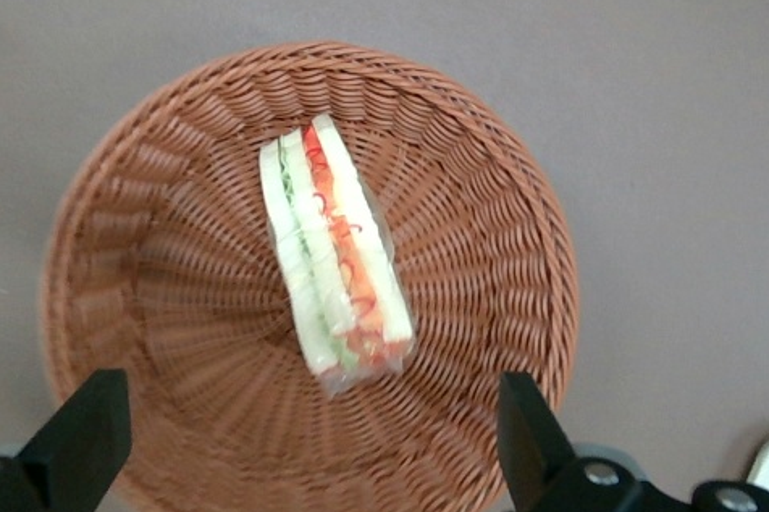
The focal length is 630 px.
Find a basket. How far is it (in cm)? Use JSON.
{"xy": [251, 464], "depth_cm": 37.6}
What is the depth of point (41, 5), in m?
0.38
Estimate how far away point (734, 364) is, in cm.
41.2
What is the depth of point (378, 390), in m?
0.38
